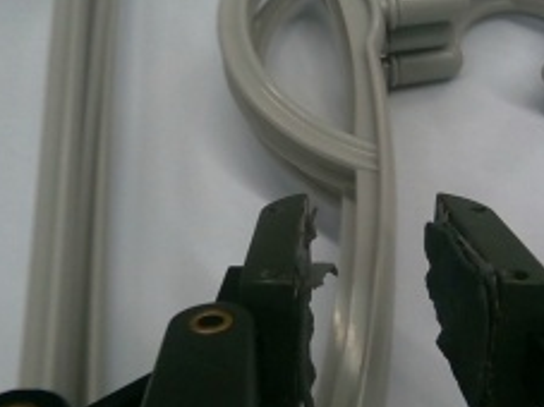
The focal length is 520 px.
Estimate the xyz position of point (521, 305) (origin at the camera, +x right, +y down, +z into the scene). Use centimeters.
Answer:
(3.5, 1.4, 6.9)

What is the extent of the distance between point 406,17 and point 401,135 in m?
0.039

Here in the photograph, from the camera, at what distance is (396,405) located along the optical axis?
13.7 cm

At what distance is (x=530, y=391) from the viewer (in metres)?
0.071

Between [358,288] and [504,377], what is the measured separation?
6.4 centimetres

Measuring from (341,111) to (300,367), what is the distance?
0.124 m

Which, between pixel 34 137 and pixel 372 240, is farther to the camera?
pixel 34 137

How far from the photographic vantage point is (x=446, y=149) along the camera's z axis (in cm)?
17.3

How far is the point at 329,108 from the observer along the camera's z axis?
0.189 meters

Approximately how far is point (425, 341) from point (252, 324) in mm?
88

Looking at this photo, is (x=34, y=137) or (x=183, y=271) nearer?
(x=183, y=271)

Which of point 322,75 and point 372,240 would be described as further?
point 322,75

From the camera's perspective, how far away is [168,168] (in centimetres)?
19.1

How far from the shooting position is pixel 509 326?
0.227 feet

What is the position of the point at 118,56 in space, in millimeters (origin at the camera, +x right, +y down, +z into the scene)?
(-63, -61, 225)

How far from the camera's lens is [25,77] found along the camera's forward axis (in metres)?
0.229

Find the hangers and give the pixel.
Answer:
(365, 147)

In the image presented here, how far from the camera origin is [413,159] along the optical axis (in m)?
0.173
